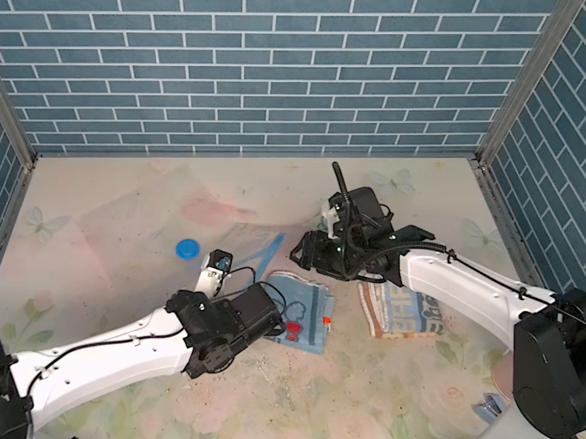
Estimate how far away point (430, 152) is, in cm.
127.7
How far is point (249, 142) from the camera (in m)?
1.25
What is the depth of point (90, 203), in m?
1.15
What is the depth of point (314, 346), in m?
0.90
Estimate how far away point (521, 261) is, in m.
1.09
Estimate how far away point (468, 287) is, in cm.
55.3
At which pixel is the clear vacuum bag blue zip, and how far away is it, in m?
(151, 246), 1.067 m
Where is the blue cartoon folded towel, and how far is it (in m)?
(307, 307), 0.946 m
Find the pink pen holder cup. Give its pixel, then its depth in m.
(493, 406), 0.830 m
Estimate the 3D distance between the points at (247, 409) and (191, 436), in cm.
10.5
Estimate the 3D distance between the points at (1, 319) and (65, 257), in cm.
17.3
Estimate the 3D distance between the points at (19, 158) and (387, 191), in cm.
93.5
